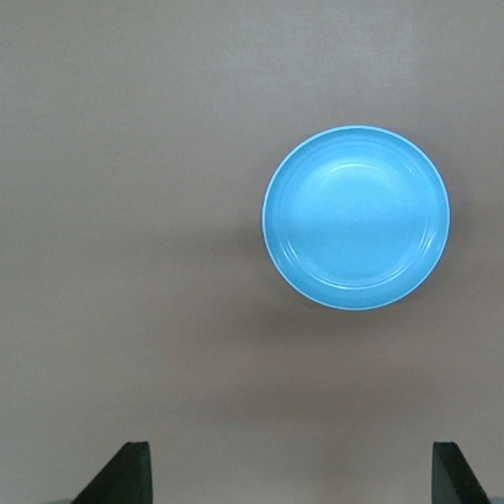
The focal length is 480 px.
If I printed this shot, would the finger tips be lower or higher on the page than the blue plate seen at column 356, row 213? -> Lower.
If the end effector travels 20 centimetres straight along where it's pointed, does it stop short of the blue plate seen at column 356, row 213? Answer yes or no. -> Yes.
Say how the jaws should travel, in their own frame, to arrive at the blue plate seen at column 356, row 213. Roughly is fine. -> 5 centimetres to the right / 9 centimetres up / 36 centimetres forward.
